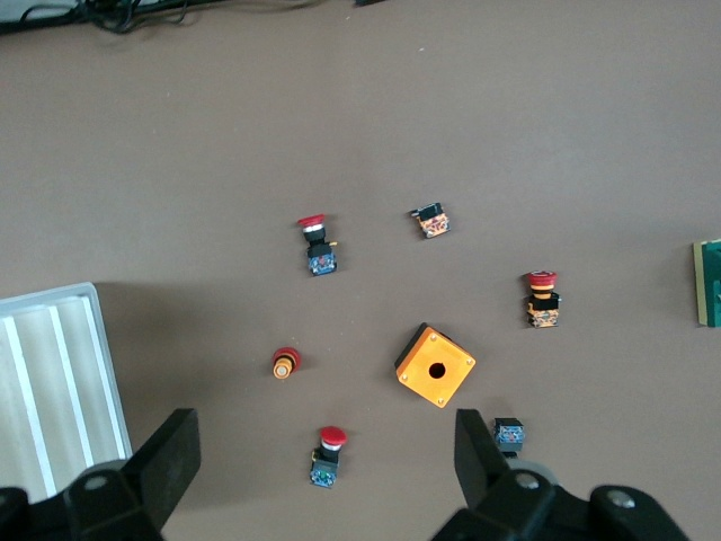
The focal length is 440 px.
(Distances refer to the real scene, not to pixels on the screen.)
> What's the straight distance from the point at column 174, row 197 over to the point at column 305, row 476? Round it. Spell it out.
Seventeen inches
> What is the depth value of the point at column 603, row 179? Round it. Spell it out.
Twenty-four inches
> what depth is the point at column 106, row 76 at
Round it. Spell it out.
Twenty-three inches
> Can you estimate how far the point at column 684, row 205 is from the point at column 603, row 179? Round it. Spell it out.
Five inches
> If you measured straight from the point at column 106, row 76 to the point at column 670, row 256 with a ruler, what would you get? Round it. Spell it out.
Thirty-two inches
> I want to know how far the point at column 305, row 476 is from the camera. Round it. Spell it out.
Twenty-five inches
> How far away from the viewer does the point at column 157, row 326 sit? Round it. Spell it out.
Twenty-four inches
> what is distance of the point at column 174, row 197 to the camera
Round it. Spell it out.
Twenty-three inches
